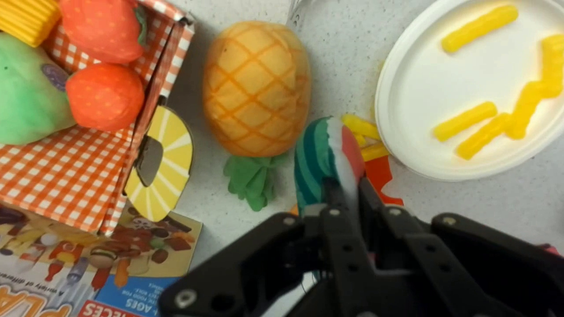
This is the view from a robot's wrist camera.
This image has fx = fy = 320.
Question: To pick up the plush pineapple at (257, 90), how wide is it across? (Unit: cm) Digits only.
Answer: 7.4

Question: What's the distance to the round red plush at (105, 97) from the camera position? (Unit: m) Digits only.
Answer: 0.231

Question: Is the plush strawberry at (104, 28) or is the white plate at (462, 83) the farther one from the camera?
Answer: white plate

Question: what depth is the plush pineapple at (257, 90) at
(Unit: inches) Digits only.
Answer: 8.2

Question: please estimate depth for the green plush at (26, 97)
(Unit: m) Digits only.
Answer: 0.225

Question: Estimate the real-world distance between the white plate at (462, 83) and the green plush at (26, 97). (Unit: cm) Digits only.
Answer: 33.6

